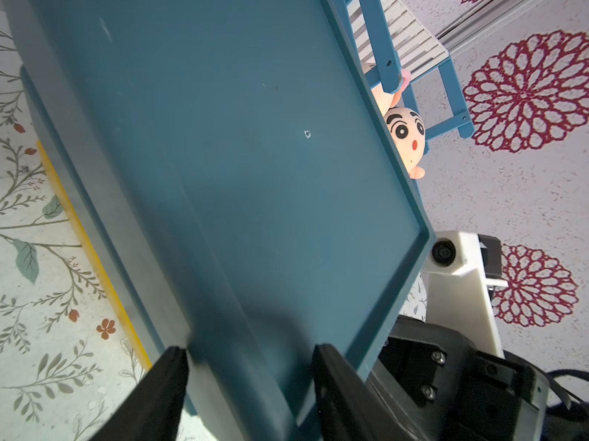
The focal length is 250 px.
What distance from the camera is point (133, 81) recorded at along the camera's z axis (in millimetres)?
75

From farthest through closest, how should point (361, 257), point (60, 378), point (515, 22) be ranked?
point (515, 22)
point (60, 378)
point (361, 257)

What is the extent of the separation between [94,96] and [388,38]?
1.130 ft

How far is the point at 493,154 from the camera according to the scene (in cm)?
64.0

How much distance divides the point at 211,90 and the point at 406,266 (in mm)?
146

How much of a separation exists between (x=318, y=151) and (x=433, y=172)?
26.98 inches

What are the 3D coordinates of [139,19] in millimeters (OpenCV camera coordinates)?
(-55, -67, 80)

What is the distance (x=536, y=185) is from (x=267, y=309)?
72.6cm

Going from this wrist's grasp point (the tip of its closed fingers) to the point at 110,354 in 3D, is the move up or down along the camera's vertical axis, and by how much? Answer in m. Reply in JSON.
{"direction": "down", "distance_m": 0.073}

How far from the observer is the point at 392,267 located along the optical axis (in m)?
0.158

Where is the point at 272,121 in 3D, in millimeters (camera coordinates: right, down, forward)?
(-11, -44, 117)

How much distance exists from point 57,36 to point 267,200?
0.269 feet

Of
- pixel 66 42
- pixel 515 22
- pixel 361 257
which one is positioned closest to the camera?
pixel 66 42

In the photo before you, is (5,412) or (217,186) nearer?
(217,186)

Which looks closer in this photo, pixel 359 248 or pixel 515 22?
pixel 359 248

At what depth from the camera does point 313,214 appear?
0.123m

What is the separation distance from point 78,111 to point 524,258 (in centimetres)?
80.2

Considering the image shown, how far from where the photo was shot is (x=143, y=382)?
0.059 metres

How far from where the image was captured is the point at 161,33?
85mm

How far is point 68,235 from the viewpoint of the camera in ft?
0.690

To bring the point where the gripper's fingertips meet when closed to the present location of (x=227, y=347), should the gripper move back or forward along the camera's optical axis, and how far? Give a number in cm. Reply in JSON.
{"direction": "back", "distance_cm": 2.5}

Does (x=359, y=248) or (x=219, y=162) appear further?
(x=359, y=248)

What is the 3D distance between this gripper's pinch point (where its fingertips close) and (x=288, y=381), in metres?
0.014

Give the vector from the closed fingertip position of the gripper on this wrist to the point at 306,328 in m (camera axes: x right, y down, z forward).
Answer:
(0.019, -0.009, 0.008)

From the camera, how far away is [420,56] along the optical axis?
50.9 cm

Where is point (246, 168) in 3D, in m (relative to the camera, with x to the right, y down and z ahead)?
(-0.021, -0.020, 0.101)

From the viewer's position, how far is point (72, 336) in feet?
0.649
